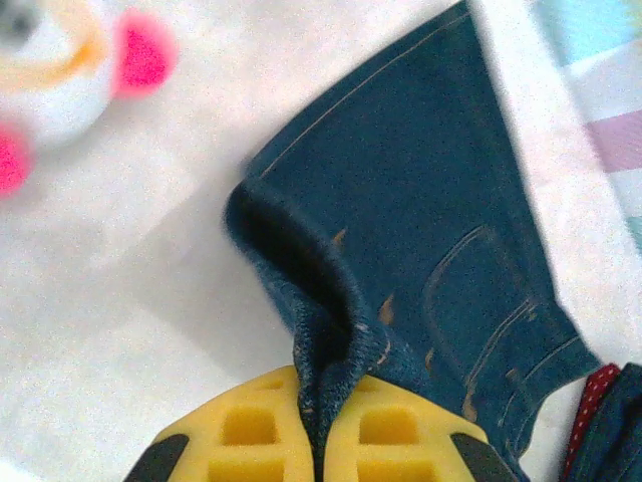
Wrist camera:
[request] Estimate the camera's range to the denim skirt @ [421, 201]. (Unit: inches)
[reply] 14.1 in
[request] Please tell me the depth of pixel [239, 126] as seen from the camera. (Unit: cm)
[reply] 27.3 cm
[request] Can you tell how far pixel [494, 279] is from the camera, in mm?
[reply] 412 mm
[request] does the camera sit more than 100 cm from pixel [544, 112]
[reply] no
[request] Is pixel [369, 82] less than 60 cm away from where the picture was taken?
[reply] yes
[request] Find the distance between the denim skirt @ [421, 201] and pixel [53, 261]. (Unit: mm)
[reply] 285 mm
